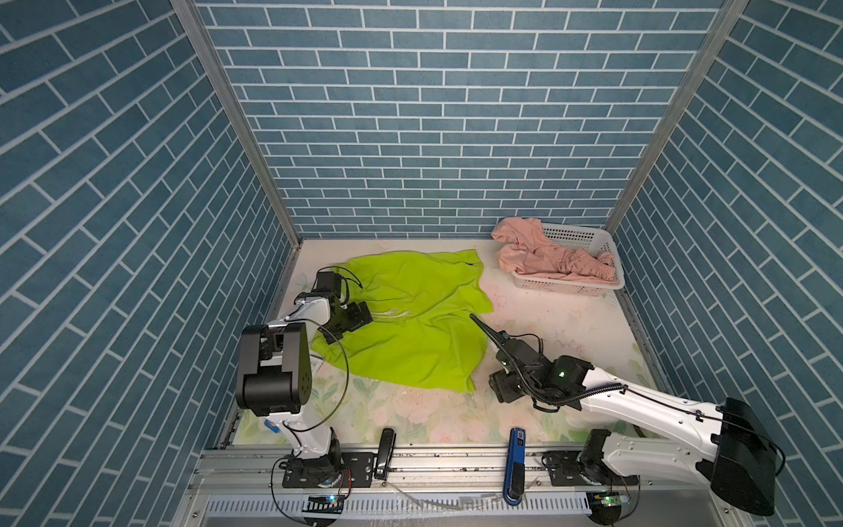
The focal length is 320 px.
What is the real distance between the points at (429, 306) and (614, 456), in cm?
59.7
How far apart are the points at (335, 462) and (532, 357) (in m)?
0.463
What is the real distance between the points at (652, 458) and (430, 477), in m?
0.458
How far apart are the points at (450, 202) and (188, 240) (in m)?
0.763
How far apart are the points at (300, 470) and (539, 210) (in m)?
1.046
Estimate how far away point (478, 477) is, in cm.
74.5
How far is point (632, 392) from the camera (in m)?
0.504
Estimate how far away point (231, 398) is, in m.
0.896
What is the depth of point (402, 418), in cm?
83.1
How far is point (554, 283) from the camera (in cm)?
101.6
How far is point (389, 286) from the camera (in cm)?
107.7
